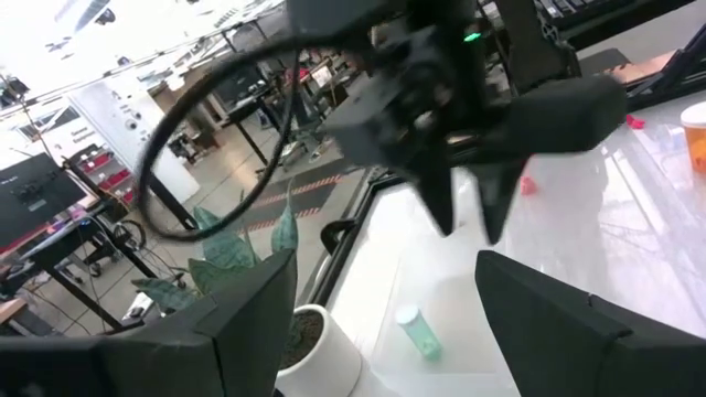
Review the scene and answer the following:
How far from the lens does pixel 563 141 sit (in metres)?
0.166

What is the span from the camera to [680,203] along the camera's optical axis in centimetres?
36.5

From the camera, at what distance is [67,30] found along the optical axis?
3764 millimetres

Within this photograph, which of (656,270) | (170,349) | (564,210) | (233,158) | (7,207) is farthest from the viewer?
(233,158)

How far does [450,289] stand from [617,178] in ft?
0.815

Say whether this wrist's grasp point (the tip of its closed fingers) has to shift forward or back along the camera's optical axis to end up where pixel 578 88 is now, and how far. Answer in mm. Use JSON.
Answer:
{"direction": "forward", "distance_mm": 49}

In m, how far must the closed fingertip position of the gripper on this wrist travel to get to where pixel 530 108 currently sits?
0.118

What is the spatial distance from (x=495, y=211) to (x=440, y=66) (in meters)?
0.097

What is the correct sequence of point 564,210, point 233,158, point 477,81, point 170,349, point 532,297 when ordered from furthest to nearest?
point 233,158 → point 564,210 → point 477,81 → point 532,297 → point 170,349

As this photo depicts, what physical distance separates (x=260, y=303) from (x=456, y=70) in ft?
0.559

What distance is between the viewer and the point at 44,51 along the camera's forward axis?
12.379 ft

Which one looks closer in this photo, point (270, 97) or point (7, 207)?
point (7, 207)

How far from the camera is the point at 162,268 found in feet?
10.900

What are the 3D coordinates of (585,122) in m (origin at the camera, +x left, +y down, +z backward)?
(-0.101, -0.035, -0.156)

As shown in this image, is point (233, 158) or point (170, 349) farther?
point (233, 158)

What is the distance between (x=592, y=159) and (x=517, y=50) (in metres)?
0.184

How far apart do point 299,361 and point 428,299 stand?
0.556 feet

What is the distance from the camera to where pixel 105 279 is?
3682mm

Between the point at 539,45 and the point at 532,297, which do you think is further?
the point at 539,45

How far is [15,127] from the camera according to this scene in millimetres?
3467

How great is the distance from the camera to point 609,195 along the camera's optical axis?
0.421 m

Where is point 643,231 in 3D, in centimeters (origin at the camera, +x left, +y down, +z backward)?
(-29.4, 3.0, -36.2)

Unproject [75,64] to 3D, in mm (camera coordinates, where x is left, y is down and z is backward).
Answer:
(3176, -1555, -3998)

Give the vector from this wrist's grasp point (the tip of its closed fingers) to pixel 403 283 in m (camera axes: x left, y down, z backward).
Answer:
(-0.054, 0.093, -0.377)

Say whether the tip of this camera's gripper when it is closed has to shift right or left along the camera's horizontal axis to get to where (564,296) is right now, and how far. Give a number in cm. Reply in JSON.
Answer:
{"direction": "right", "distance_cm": 3.3}

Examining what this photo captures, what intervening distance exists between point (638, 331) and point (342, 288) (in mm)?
505

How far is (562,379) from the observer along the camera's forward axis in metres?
0.070
